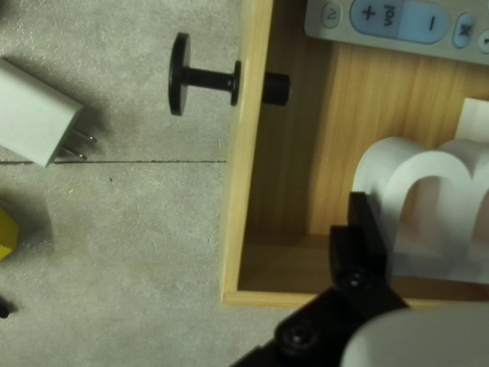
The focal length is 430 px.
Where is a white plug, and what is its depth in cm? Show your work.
Position in the image: (10, 107)
Edge pixels: (10, 149), (43, 82)
Size in pixels = sqrt((43 - 10)^2 + (149 - 82)^2) = 75 px
Actual size: about 4.1 cm
Distance = focal length * actual size / size in pixels = 430 * 4.1 / 75 = 23.5 cm
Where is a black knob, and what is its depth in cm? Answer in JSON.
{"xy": [186, 76], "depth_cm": 15.7}
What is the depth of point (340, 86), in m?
0.204
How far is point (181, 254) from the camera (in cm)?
30.7
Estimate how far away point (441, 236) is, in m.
0.158
